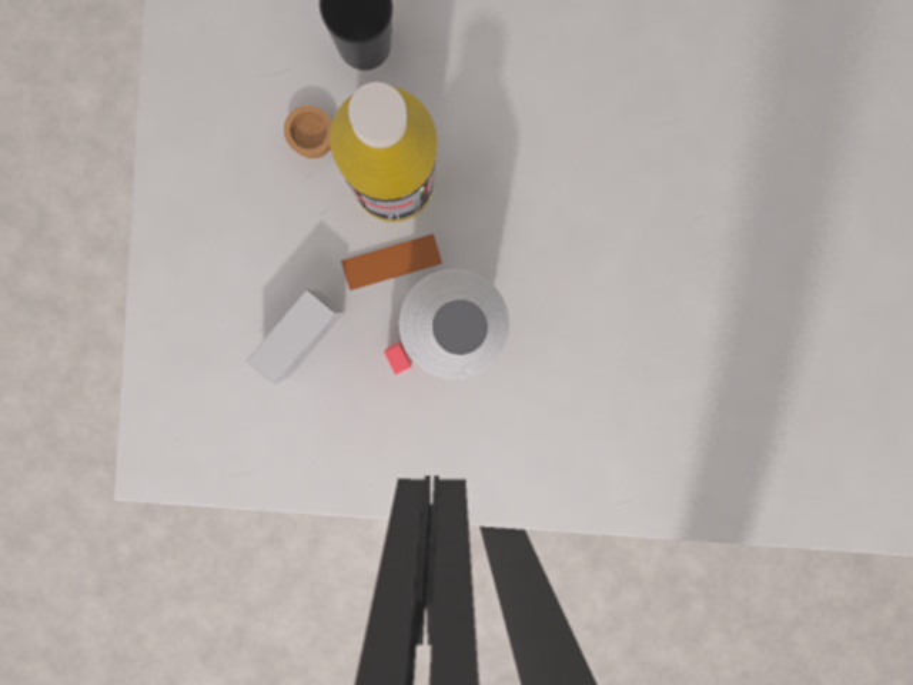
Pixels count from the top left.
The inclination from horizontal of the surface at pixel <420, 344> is 56 deg.
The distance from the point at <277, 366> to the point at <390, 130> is 20.1 centimeters.
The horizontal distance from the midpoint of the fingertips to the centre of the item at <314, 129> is 20.7 centimeters.
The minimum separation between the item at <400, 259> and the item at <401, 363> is 5.1 centimeters.
